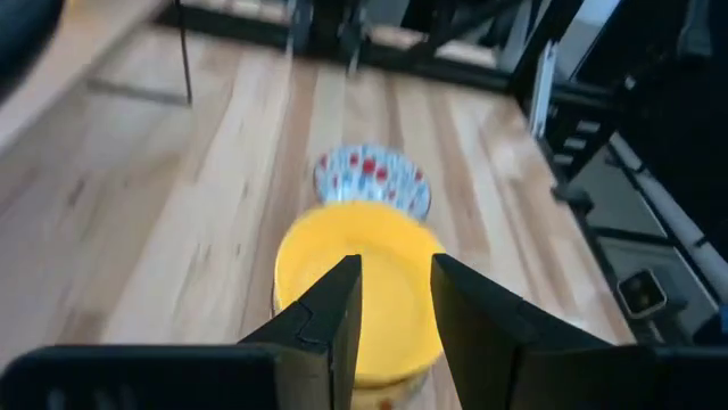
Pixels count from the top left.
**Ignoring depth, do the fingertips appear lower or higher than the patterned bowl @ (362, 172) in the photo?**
lower

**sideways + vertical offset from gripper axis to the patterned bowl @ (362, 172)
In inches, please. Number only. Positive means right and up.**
[-0.6, -1.9]

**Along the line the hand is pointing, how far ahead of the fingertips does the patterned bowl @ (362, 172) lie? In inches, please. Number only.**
11.9

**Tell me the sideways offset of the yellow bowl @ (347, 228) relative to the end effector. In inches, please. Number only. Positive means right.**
-1.0

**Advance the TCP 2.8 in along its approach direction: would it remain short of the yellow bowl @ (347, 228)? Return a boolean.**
true

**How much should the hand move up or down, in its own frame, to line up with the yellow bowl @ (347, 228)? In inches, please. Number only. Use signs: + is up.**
-1.9

